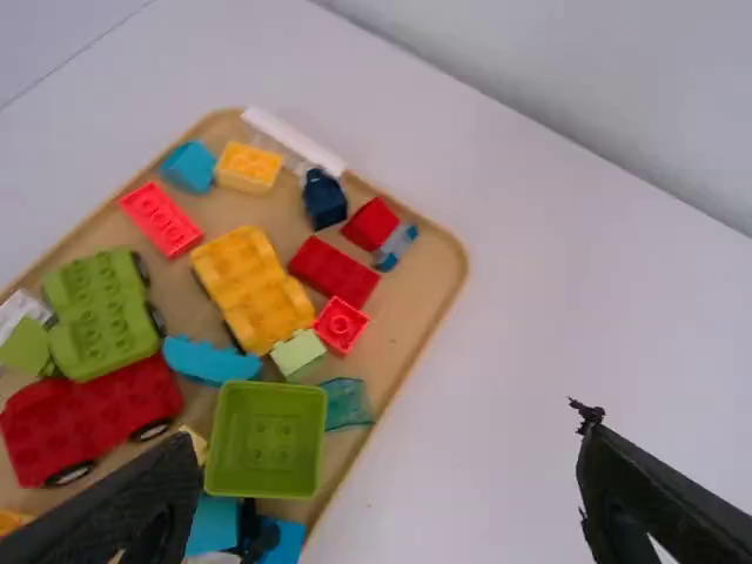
(1) width of the blue block located at 189,166?
Solution: 40 mm
(2) Please work out how wide the small yellow block located at 247,168 is.
Solution: 50 mm
(3) Range to the flat red block located at 335,269?
Solution: 348 mm
